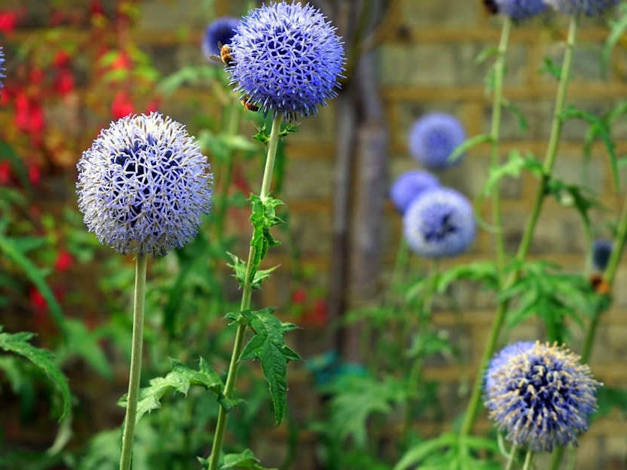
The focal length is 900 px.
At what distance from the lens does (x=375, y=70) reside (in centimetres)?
356

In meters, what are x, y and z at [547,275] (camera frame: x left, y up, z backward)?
(-0.60, -0.10, -2.32)

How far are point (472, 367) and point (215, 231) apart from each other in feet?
4.48

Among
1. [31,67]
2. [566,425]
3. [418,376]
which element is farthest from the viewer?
[31,67]

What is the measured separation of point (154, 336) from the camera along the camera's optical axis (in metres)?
2.82

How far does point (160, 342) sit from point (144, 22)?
1351 mm

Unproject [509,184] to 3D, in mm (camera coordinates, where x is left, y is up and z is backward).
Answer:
(-783, 204, -3640)

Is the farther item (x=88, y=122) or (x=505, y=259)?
(x=88, y=122)

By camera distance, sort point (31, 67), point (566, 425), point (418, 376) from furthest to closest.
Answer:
point (31, 67), point (418, 376), point (566, 425)

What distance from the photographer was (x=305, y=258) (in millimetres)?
3634

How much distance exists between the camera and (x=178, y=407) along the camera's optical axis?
9.52ft

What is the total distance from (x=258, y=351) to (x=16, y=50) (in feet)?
8.09

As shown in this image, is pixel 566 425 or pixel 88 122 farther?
pixel 88 122

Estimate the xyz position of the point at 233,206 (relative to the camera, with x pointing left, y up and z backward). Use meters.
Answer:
(0.27, 0.10, -3.04)

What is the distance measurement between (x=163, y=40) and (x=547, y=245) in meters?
1.74

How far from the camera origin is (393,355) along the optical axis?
124 inches

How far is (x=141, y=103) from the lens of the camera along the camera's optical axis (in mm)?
3489

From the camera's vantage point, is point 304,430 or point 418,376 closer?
point 418,376

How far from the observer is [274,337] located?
1.39 meters

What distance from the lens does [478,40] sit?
359 cm

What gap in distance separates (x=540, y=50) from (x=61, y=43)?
1872mm

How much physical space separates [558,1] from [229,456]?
58.2 inches

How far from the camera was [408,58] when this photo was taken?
11.8ft
